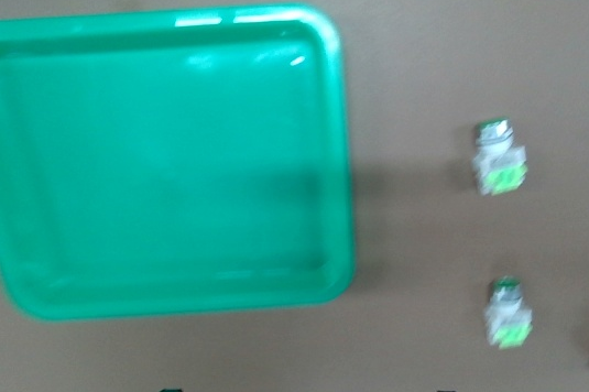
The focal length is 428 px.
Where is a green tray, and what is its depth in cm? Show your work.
Location: (341, 134)
Edge pixels: (155, 12), (173, 313)
Size in pixels = sqrt((173 - 155)^2 + (313 - 12)^2) = 302 px
True size: about 26.4 cm
Distance = focal length * true size / size in pixels = 428 * 26.4 / 302 = 37.4 cm
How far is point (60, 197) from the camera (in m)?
0.405
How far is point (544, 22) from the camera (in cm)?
37.0
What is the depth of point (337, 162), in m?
0.377
